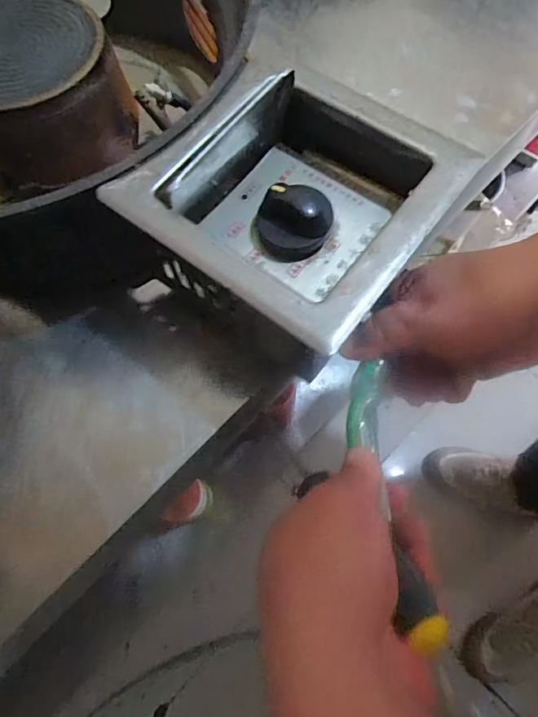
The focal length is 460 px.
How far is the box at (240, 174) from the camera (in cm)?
24.8
